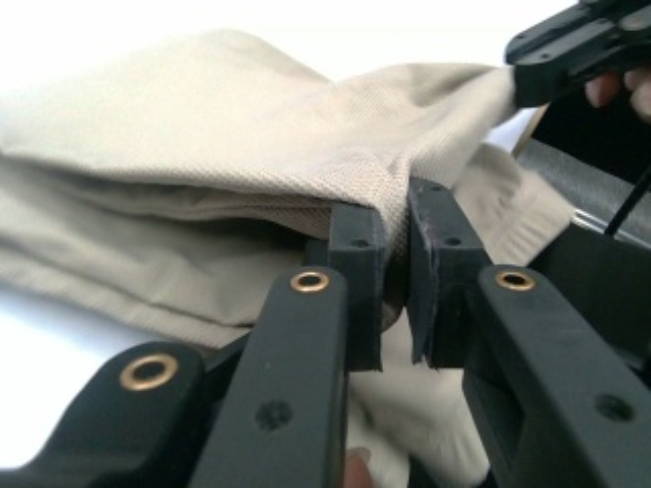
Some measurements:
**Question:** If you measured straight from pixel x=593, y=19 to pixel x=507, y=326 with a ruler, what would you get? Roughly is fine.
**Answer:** 19 cm

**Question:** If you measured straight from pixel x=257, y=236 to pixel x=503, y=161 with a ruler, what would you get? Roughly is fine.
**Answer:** 12 cm

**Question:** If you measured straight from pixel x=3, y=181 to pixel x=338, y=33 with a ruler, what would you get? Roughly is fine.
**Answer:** 22 cm

